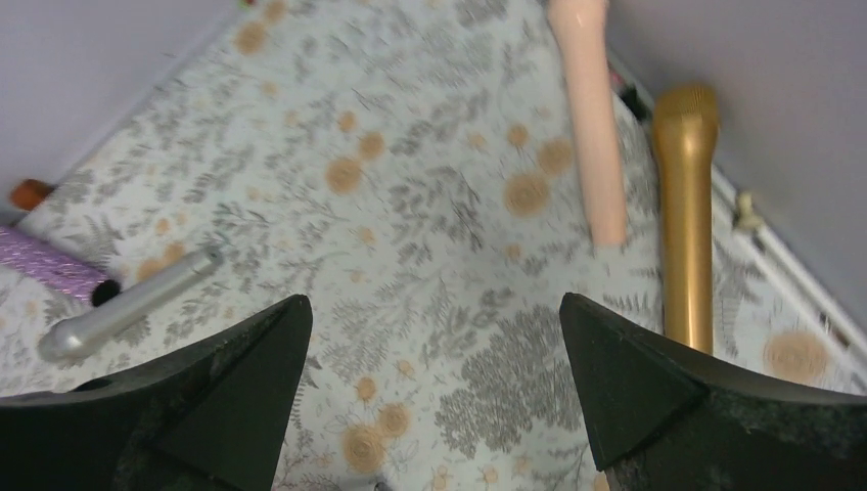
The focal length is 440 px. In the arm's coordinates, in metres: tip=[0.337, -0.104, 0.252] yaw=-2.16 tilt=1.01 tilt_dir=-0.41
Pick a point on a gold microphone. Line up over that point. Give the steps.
Gold microphone: pixel (687, 214)
Spot straight below the gripper: (516, 300)
Offset right in the image ≈ 0.132 m
Offset up in the image ≈ 0.063 m
Image right, in the arm's axes = (cos(yaw), sin(yaw)) = (cos(-2.16), sin(-2.16)) = (-0.556, -0.831)
Image up, in the arm's axes = (-sin(yaw), cos(yaw)) = (0.831, -0.556)
Move = offset right × image right + offset up × image up = 0.132 × (-0.556, -0.831) + 0.063 × (0.831, -0.556) = (-0.021, -0.145) m
Target = tip + move = (0.337, -0.104) + (-0.021, -0.145) = (0.316, -0.249) m
Length of the move = √((-0.021)² + (-0.145)²) = 0.147 m
Lined up already (within 0.02 m)? 0.147 ≥ 0.02, so no
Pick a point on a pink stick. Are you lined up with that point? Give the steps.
Pink stick: pixel (592, 123)
Spot straight below the gripper: (516, 300)
Offset right in the image ≈ 0.068 m
Offset up in the image ≈ 0.142 m
Image right, in the arm's axes = (cos(yaw), sin(yaw)) = (cos(-2.16), sin(-2.16)) = (-0.556, -0.831)
Image up, in the arm's axes = (-sin(yaw), cos(yaw)) = (0.831, -0.556)
Move = offset right × image right + offset up × image up = 0.068 × (-0.556, -0.831) + 0.142 × (0.831, -0.556) = (0.080, -0.135) m
Target = tip + move = (0.337, -0.104) + (0.080, -0.135) = (0.417, -0.239) m
Length of the move = √(0.080² + (-0.135)²) = 0.157 m
Lined up (within 0.02 m)? 0.157 ≥ 0.02, so no
